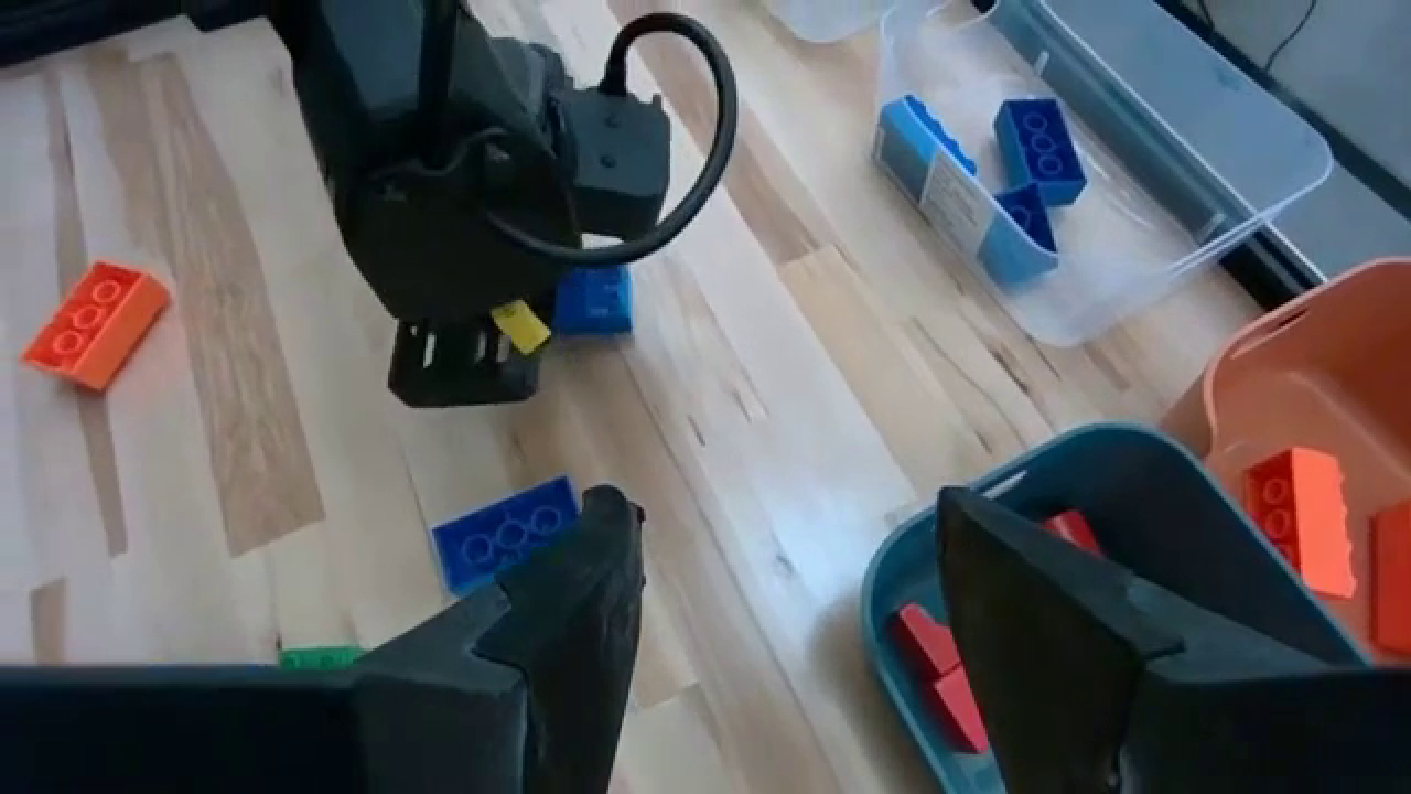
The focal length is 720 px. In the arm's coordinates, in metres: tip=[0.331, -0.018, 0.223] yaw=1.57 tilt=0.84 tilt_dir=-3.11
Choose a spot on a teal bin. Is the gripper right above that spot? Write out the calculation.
Teal bin: pixel (1147, 550)
Spot straight below the gripper: (763, 689)
Offset right in the picture ≈ 0.165 m
Offset up in the picture ≈ 0.052 m
Picture right, in the arm's axes = (cos(yaw), sin(yaw)) = (cos(1.57), sin(1.57)) = (0.001, 1.000)
Picture up, in the arm's axes = (-sin(yaw), cos(yaw)) = (-1.000, 0.001)
Move = offset right × picture right + offset up × picture up = 0.165 × (0.001, 1.000) + 0.052 × (-1.000, 0.001) = (-0.052, 0.165) m
New position = tip + move = (0.331, -0.018) + (-0.052, 0.165) = (0.279, 0.147) m
Length of the move = √((-0.052)² + 0.165²) = 0.173 m
Lined up (within 0.02 m)? 0.173 ≥ 0.02, so no
